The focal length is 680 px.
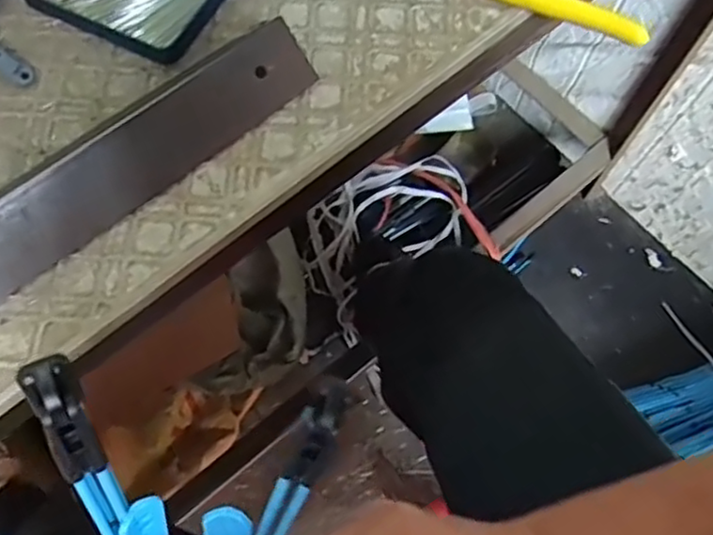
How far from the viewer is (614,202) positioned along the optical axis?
1220 mm

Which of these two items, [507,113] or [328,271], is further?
[507,113]

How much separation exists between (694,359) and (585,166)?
350 millimetres

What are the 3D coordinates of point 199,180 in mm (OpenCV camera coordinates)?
(-73, -41, 312)

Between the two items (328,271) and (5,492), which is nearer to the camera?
(5,492)

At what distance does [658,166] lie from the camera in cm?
108.5

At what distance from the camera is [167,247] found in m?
0.299

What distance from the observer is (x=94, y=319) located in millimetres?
286

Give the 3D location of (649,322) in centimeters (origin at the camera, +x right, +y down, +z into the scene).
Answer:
(47.7, 8.9, 112.1)

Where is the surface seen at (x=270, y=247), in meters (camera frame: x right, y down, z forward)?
(-0.129, -0.030, 1.008)

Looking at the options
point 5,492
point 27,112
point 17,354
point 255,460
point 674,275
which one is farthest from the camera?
point 674,275

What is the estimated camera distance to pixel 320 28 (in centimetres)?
34.7

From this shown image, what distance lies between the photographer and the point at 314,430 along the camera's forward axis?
3.386 ft

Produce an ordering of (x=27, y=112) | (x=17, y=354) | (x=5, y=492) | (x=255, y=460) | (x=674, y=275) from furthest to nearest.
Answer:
(x=674, y=275), (x=255, y=460), (x=5, y=492), (x=27, y=112), (x=17, y=354)

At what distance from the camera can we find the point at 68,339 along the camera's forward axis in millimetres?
282

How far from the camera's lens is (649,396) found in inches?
39.67

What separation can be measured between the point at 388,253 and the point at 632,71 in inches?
17.93

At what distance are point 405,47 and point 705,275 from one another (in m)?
0.979

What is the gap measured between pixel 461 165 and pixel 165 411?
0.683m

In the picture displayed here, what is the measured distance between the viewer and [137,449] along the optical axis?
0.940 m

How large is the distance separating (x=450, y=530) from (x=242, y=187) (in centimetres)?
16.9

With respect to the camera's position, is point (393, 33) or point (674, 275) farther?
point (674, 275)

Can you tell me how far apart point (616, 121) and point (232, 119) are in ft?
3.054
